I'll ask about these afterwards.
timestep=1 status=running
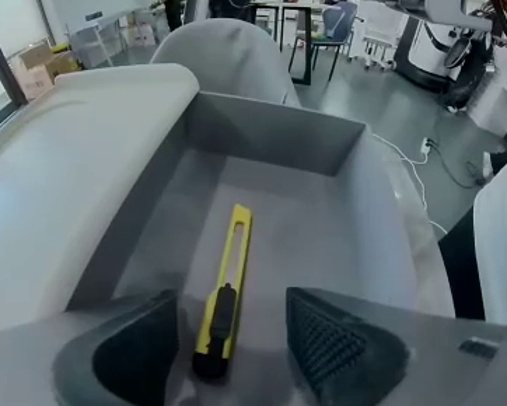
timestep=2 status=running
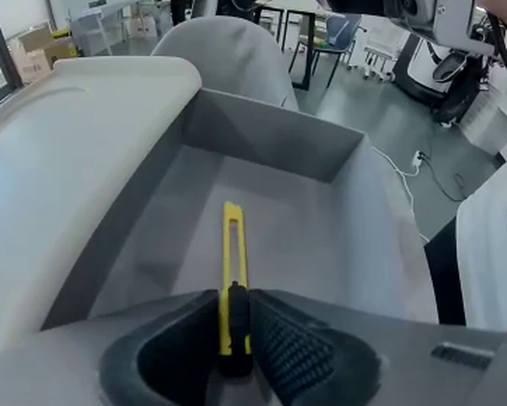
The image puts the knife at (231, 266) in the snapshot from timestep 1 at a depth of 121 millimeters.
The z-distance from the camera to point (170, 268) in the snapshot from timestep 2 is 115 millimeters.
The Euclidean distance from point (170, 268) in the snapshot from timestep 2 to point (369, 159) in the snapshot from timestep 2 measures 143 millimeters.
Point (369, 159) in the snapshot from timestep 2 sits 133 millimeters from the camera.
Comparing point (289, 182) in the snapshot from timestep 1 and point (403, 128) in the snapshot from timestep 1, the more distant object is point (403, 128) in the snapshot from timestep 1.
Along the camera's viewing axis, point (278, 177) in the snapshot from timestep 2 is 173 millimeters out.
